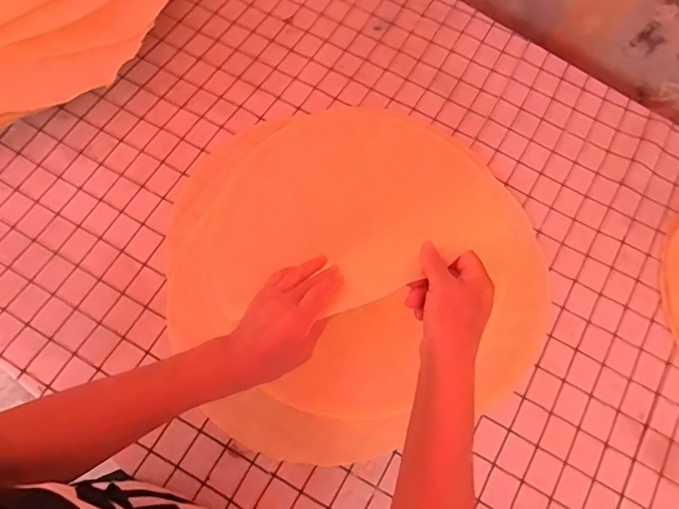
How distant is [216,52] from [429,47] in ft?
1.041

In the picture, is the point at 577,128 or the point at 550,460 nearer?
the point at 550,460

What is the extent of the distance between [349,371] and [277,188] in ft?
0.794

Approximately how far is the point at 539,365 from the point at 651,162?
345 mm

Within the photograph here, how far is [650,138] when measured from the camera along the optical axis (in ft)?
2.111

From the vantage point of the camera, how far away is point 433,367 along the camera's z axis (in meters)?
0.353

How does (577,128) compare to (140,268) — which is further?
(577,128)

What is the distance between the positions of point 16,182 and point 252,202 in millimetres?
305

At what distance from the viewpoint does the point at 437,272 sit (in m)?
0.388

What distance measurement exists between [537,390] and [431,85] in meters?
0.439

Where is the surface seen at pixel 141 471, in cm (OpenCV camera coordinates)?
(-21.1, 23.1, 47.7)

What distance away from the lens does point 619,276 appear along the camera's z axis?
57.9cm

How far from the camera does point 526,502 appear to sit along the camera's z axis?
1.607 ft

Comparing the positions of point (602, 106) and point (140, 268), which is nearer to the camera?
point (140, 268)

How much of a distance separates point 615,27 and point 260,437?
2.473ft

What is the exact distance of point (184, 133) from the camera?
1.988 feet

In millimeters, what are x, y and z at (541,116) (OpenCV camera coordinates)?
(291, -199, 648)

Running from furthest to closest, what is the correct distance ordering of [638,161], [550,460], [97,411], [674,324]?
1. [638,161]
2. [674,324]
3. [550,460]
4. [97,411]

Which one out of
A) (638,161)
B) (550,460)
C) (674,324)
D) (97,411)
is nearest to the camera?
(97,411)

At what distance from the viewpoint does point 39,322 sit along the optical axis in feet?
1.697

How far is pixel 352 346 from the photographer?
1.611ft

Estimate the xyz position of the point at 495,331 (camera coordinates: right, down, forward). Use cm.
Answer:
(18.7, 9.2, 54.1)

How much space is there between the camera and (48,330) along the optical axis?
51.4cm
